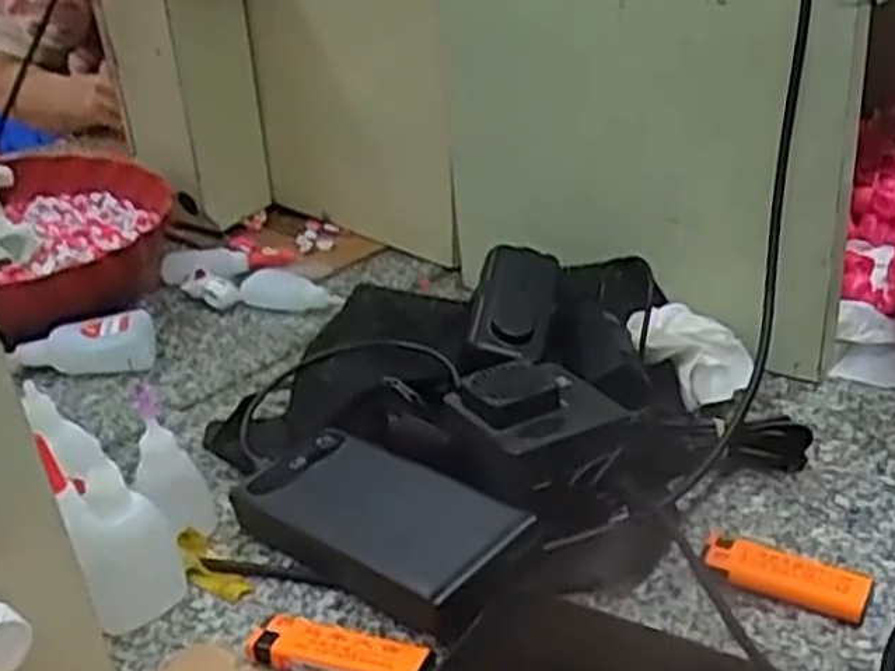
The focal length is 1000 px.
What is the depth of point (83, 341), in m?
0.658
